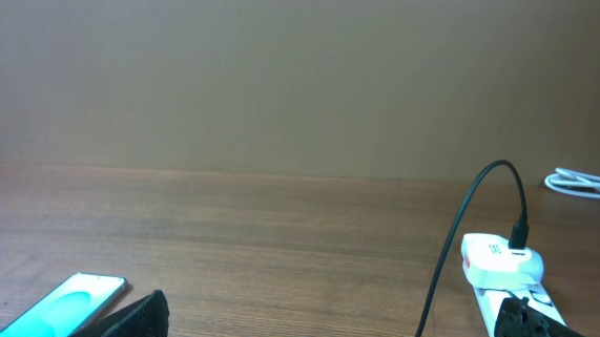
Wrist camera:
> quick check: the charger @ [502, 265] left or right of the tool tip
Right.
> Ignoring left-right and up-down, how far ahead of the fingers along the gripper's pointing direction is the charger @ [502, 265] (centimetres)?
Roughly 19.2 centimetres.
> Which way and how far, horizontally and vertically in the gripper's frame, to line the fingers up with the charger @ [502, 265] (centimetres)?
Right: 16.0 centimetres / down: 12.9 centimetres.
